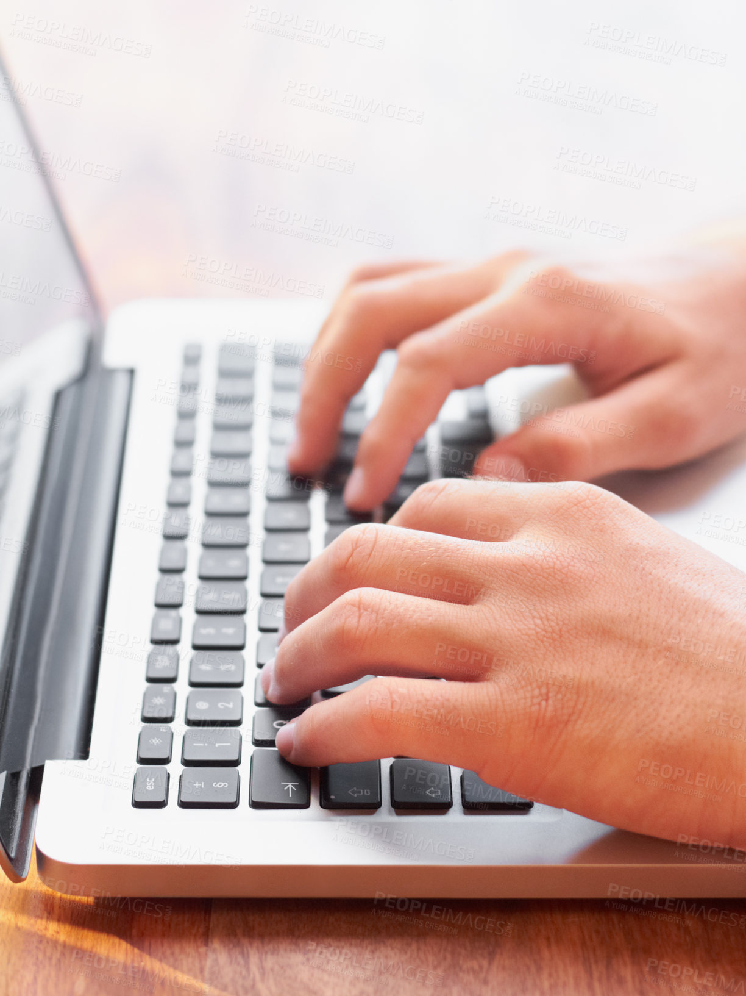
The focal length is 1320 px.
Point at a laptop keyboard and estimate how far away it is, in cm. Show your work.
Location: (224, 607)
Opposite edges: (267, 806), (275, 352)
Size in the image = sqrt((275 - 267)**2 + (806 - 352)**2) = 454 px
Physical size ~ 14.1 cm
Distance from the camera = focal length * physical size / size in the image = 1320 * 14.1 / 454 = 41.0 cm
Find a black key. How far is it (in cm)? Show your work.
Location: (489, 797)
Opposite edges: (462, 788), (529, 809)
Size in the image = sqrt((529 - 462)**2 + (809 - 788)**2) = 70 px
Physical size ~ 2.0 cm
Distance from the camera = focal length * physical size / size in the image = 1320 * 2.0 / 70 = 37.7 cm
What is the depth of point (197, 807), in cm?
36.5
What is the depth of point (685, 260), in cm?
49.7
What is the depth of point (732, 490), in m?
0.447
